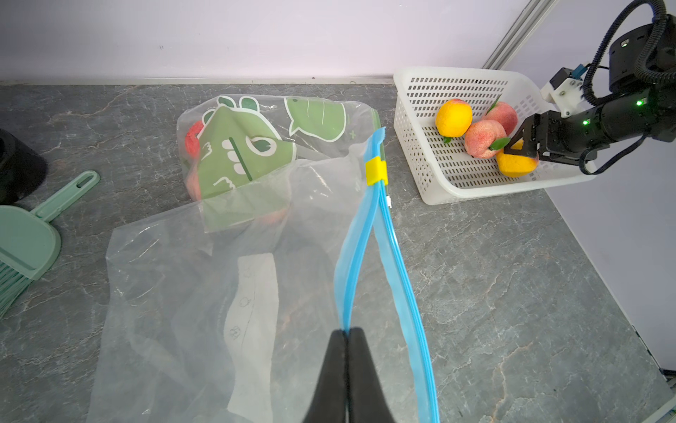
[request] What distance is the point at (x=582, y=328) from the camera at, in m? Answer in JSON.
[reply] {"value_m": 0.411}
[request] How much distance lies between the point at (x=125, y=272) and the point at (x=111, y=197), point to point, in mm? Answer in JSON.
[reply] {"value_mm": 114}
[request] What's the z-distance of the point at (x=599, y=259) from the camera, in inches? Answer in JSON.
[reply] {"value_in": 19.4}
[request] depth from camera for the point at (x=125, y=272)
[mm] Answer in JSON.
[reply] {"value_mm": 303}
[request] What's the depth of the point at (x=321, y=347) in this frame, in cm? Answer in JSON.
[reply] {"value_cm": 31.5}
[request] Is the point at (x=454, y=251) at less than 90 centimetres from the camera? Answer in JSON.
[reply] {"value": true}
